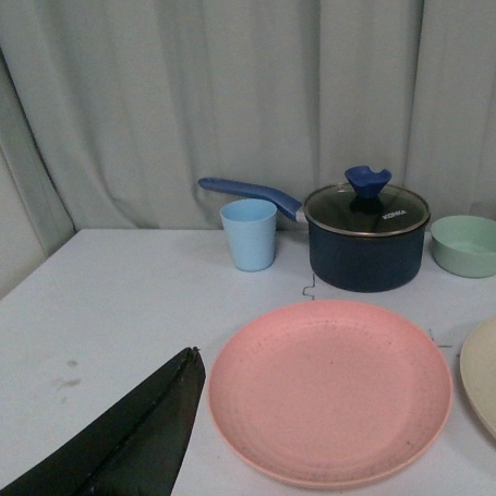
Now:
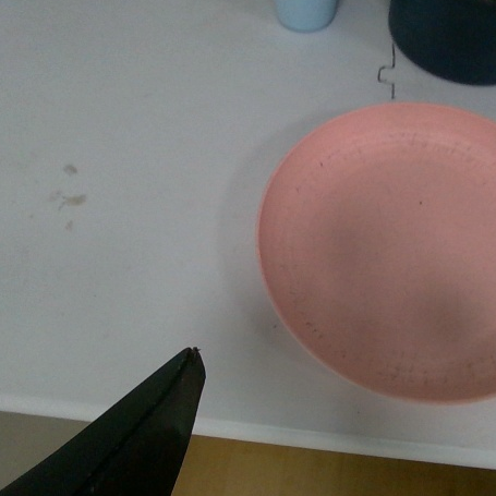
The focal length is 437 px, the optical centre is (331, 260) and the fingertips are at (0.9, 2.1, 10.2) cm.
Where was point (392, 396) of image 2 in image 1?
[312, 490]
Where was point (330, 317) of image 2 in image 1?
[263, 442]
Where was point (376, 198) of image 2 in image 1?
[300, 363]
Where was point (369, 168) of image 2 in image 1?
[294, 344]
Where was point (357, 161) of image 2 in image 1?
[285, 341]
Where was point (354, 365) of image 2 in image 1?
[281, 473]
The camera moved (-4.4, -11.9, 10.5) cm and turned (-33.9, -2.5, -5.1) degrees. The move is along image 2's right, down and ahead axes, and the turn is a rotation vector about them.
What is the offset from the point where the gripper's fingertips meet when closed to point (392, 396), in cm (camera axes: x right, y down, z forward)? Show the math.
Match in image 1: (312, 490)
Lens distortion: small
Without the rotation = (312, 490) rotated by (33.9, 2.5, 5.1) degrees = (325, 212)
Shift in y = 212 − 396 = -184 px
Pixels from centre = 212 − 260 = -48 px
Depth = (focal length × move down − pixels from centre × move ahead) / shift = (437 × (-11.9) − (-48) × 10.5) / (-184) = (-5200.3 − (-504)) / (-184) = -4696.3 / (-184) = 25.5 cm
Right of the camera = (x − centre x) × depth / focal length = (392 − 331) × 25.5 / 437 = 3.6 cm
Down from the camera = (y − centre y) × depth / focal length = (396 − 260) × 25.5 / 437 = 7.9 cm
Offset = (right, down, depth) − fingertips = (3.6, 7.9, 25.5) − (0.9, 2.1, 10.2) = (2.7, 5.8, 15.3) cm
Between the fingers? no
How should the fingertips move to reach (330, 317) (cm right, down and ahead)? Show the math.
Match in image 1: (263, 442)
Lens distortion: small
Without the rotation = (263, 442) rotated by (33.9, 2.5, 5.1) degrees = (283, 167)
Shift in y = 167 − 317 = -150 px
Pixels from centre = 167 − 260 = -93 px
Depth = (focal length × move down − pixels from centre × move ahead) / shift = (437 × (-11.9) − (-93) × 10.5) / (-150) = (-5200.3 − (-976.5)) / (-150) = -4223.8 / (-150) = 28.2 cm
Right of the camera = (x − centre x) × depth / focal length = (330 − 331) × 28.2 / 437 = -0.1 cm
Down from the camera = (y − centre y) × depth / focal length = (317 − 260) × 28.2 / 437 = 3.7 cm
Offset = (right, down, depth) − fingertips = (-0.1, 3.7, 28.2) − (0.9, 2.1, 10.2) = (-1.0, 1.6, 18.0) cm
Between the fingers? no
